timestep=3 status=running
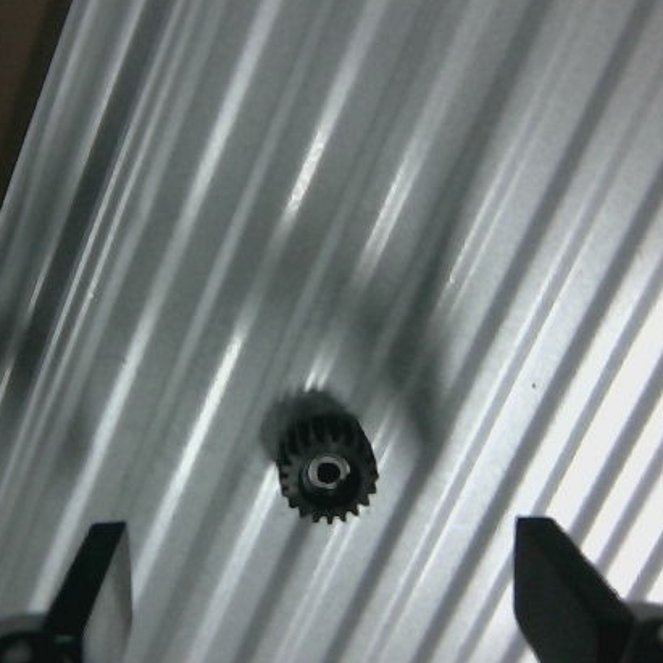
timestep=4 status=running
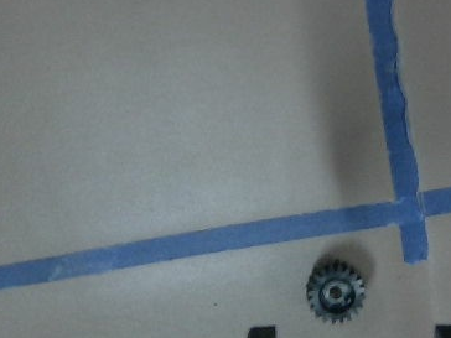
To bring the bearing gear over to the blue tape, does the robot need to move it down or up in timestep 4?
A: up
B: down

A: up

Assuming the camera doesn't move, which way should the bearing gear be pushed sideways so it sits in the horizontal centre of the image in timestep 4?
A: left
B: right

A: left

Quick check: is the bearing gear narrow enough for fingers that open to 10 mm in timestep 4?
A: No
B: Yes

A: No

